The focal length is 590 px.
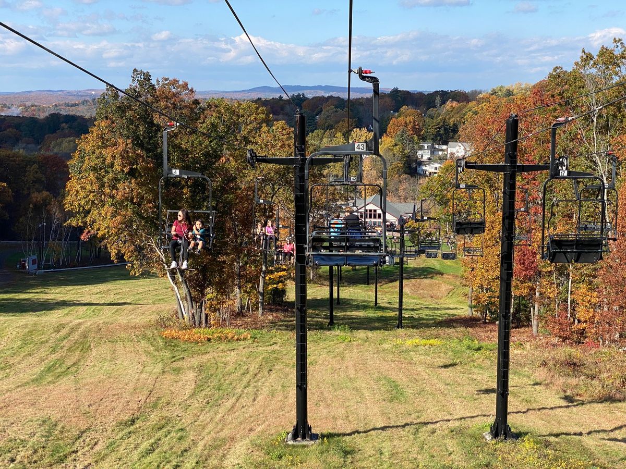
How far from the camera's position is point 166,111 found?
108 feet

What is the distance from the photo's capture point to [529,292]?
126ft

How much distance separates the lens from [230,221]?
32.6m

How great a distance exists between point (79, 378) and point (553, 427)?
17.7 metres

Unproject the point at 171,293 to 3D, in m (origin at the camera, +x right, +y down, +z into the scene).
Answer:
(-12.84, 5.34, 53.88)

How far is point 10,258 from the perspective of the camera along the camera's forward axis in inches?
2933

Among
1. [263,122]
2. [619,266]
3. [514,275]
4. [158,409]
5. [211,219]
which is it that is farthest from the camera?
[263,122]

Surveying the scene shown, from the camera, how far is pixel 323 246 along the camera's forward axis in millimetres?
14688

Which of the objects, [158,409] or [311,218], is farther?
[311,218]

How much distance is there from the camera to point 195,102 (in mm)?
37031

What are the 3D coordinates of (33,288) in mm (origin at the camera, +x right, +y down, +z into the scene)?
(-25900, 5054, 54906)

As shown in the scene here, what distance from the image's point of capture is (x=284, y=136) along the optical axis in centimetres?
3962

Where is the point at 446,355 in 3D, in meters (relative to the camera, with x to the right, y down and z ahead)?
(6.01, 5.45, 26.59)

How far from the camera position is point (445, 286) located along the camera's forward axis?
2525 inches

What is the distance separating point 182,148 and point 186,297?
9.36 m

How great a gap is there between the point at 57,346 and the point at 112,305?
17293 mm

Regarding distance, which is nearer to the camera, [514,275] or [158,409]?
[158,409]

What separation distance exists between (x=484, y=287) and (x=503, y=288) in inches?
1164

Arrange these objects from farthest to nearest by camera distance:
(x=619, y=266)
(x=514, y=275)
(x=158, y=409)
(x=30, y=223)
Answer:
(x=30, y=223), (x=514, y=275), (x=619, y=266), (x=158, y=409)

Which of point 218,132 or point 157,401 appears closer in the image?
point 157,401

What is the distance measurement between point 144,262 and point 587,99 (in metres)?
29.2

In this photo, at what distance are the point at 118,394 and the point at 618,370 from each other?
18543 mm

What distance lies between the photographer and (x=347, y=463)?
14.5m
